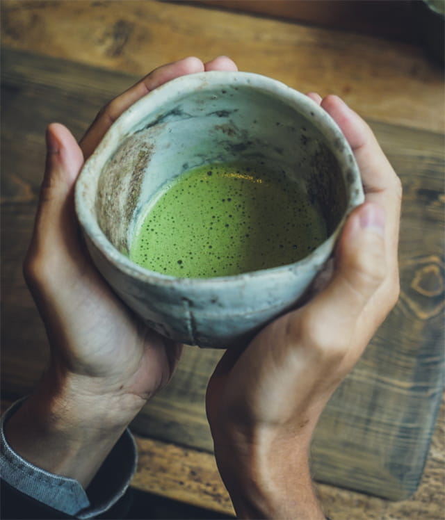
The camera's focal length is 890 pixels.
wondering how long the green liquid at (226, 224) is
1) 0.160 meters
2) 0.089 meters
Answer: 2
